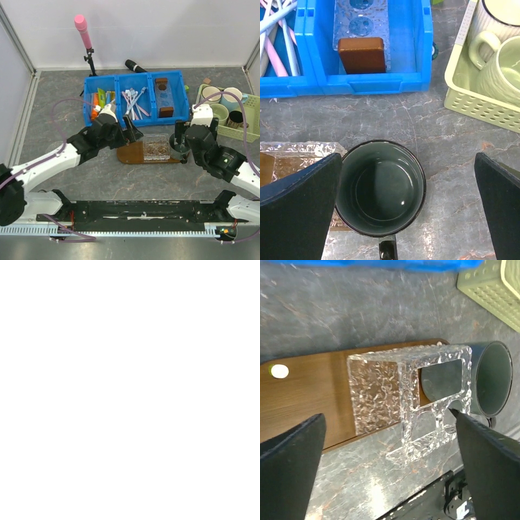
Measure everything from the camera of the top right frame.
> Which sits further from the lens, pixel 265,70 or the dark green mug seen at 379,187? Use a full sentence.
Between the dark green mug seen at 379,187 and pixel 265,70, the one lying at greater depth is pixel 265,70.
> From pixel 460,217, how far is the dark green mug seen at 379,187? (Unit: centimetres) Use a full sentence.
Between pixel 460,217 and the dark green mug seen at 379,187, the distance is 12.2 centimeters.
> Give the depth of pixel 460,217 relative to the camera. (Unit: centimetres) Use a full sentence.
The depth of pixel 460,217 is 31.7 centimeters.
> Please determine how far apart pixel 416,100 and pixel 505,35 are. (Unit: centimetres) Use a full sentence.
The direct distance between pixel 416,100 and pixel 505,35 works out to 15.6 centimeters.
